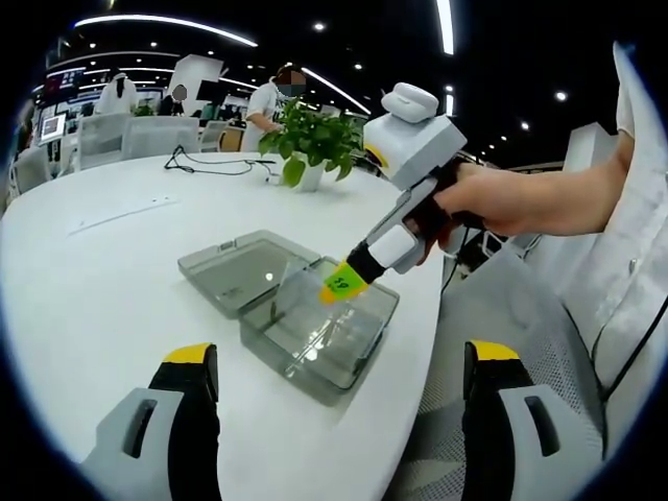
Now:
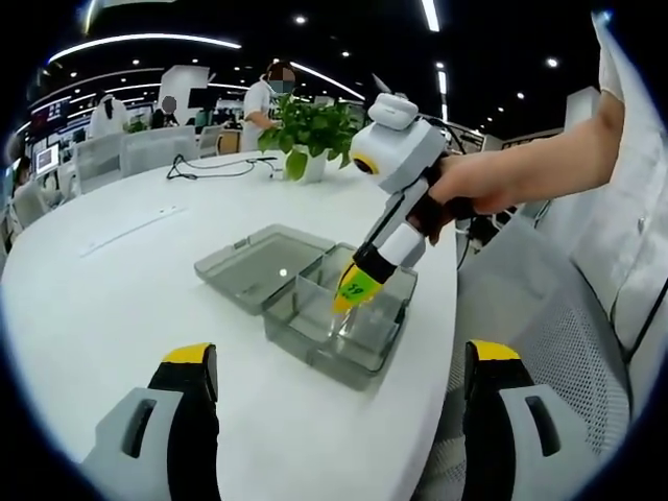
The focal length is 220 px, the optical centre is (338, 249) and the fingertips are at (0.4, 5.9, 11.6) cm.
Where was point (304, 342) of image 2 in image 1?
[277, 352]
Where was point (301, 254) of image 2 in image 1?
[285, 263]
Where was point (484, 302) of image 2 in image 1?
[465, 328]
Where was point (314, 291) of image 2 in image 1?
[294, 302]
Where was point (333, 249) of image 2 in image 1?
[317, 262]
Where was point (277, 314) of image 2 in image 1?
[253, 322]
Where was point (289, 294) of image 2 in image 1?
[269, 302]
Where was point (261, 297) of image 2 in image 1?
[240, 302]
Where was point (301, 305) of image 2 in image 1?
[279, 314]
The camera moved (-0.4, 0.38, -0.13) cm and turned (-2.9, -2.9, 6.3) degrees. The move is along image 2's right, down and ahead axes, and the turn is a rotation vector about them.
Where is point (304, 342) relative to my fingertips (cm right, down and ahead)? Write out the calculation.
Match in image 1: (277, 352)
Lens distortion: too large to triangulate
Estimated depth ≈ 16.6 cm
Right of the camera ≈ -2.8 cm
Down from the camera ≈ 7.6 cm
Offset = (right, down, depth) − fingertips = (-2.8, 7.6, 16.6) − (0.4, 5.9, 11.6) = (-3.2, 1.7, 5.0) cm
If I closed now, would that point be between the fingertips? no
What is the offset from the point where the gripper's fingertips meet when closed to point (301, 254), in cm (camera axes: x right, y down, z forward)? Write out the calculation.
Match in image 1: (285, 263)
Lens distortion: small
Corrected for the turn = (285, 263) rotated by (2.9, 2.9, -6.3) degrees = (298, 257)
Parallax in x = 298 − 301 = -3 px, too small to triangulate
Estimated depth ≈ 30.0 cm
Right of the camera ≈ -5.2 cm
Down from the camera ≈ 0.7 cm
Offset = (right, down, depth) − fingertips = (-5.2, 0.7, 30.0) − (0.4, 5.9, 11.6) = (-5.6, -5.2, 18.4) cm
If I closed now, would that point be between the fingertips? no
